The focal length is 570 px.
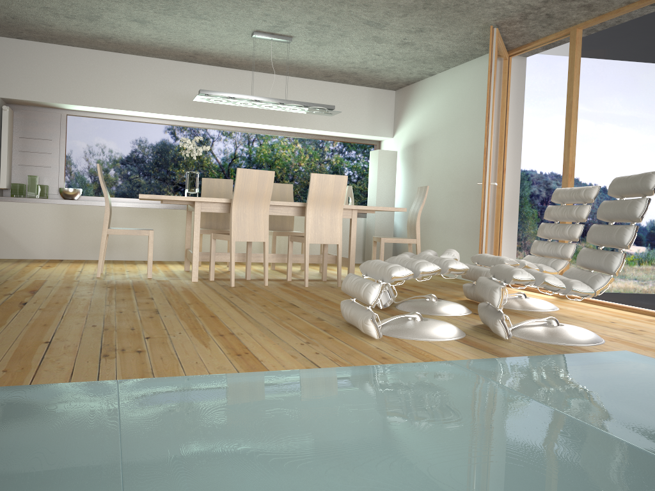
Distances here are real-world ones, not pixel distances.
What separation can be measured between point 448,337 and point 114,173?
5378 mm

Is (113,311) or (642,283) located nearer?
(113,311)

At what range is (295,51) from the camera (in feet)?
20.6

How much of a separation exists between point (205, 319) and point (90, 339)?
0.76 meters

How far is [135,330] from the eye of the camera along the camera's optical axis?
2.97 metres

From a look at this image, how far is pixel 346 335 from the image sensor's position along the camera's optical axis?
3063 mm

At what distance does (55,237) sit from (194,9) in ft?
10.3

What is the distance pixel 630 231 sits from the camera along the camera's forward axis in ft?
9.99

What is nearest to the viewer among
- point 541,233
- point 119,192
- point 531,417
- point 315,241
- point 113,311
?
point 531,417

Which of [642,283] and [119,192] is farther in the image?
[119,192]

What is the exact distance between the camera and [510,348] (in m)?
2.93

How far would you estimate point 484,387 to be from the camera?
87.6 inches

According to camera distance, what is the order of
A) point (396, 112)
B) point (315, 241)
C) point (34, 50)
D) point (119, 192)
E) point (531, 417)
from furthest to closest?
point (396, 112), point (119, 192), point (34, 50), point (315, 241), point (531, 417)

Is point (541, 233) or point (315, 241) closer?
point (541, 233)

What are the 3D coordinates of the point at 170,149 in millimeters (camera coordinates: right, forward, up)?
(-2034, 7343, 1026)

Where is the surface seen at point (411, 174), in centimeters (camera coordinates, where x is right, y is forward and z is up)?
(111, 748, 71)

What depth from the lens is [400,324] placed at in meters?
3.19

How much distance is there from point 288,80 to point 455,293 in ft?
12.5

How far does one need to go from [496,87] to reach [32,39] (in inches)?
197

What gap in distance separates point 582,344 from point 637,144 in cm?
216

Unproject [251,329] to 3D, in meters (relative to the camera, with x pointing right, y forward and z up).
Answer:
(-0.42, 3.12, -0.56)

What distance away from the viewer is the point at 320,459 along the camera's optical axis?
1.50 m

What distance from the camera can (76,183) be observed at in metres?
6.96
